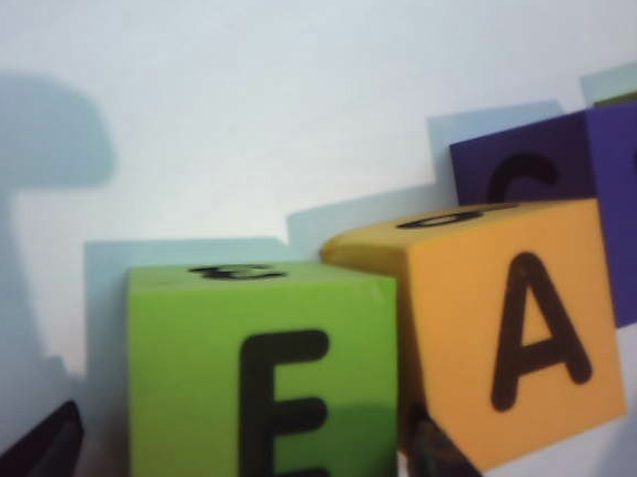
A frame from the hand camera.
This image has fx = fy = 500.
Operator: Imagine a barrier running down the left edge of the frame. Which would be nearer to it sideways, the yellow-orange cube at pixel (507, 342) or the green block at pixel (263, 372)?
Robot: the green block
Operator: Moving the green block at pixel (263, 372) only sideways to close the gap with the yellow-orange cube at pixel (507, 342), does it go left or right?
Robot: right
